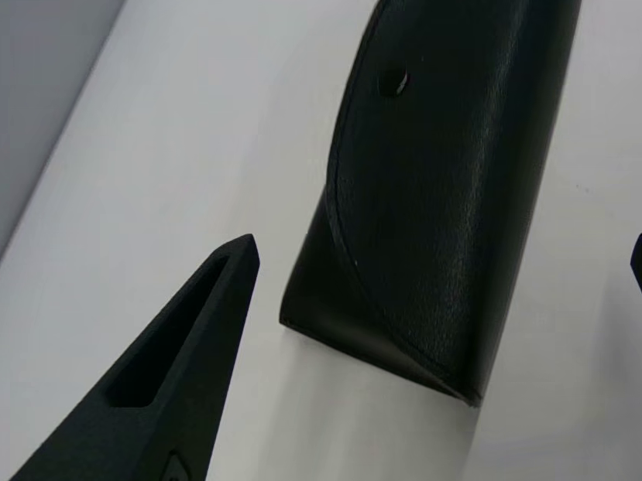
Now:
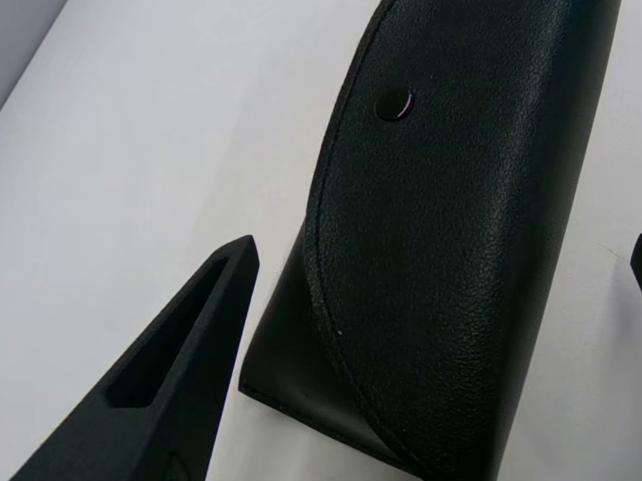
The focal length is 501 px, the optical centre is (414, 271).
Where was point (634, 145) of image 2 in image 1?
[603, 107]
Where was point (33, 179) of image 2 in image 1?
[102, 167]
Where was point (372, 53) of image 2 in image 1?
[374, 43]
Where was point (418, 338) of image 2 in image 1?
[419, 264]
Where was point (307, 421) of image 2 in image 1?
[336, 344]
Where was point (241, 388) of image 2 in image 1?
[282, 323]
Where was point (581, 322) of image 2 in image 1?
[560, 257]
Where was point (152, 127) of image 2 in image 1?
[195, 118]
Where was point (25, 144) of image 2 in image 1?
[94, 139]
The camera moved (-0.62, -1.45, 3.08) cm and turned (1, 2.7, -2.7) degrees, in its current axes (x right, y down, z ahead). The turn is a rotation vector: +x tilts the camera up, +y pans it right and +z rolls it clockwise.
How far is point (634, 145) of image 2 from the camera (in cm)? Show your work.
Same point in image 1: (603, 107)
Lens distortion: small
Corrected for the turn = (603, 107) rotated by (-1, -2.7, 2.7) degrees = (583, 128)
Shift in x = 583 - 634 = -51 px
Pixels from centre = 583 - 414 = 169 px
Depth = (focal length * move right - pixels from centre * move ahead) / shift = (501 * (-0.62) - 169 * 3.08) / (-51) = (-310.62 - 520.52) / (-51) = -831.14 / (-51) = 16.3 cm
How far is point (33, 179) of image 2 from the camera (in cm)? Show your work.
Same point in image 1: (102, 167)
Lens distortion: small
Corrected for the turn = (102, 167) rotated by (-1, -2.7, 2.7) degrees = (75, 157)
Shift in x = 75 - 33 = 42 px
Pixels from centre = 75 - 414 = -339 px
Depth = (focal length * move right - pixels from centre * move ahead) / shift = (501 * (-0.62) - (-339) * 3.08) / 42 = (-310.62 - (-1044.12)) / 42 = 733.5 / 42 = 17.5 cm
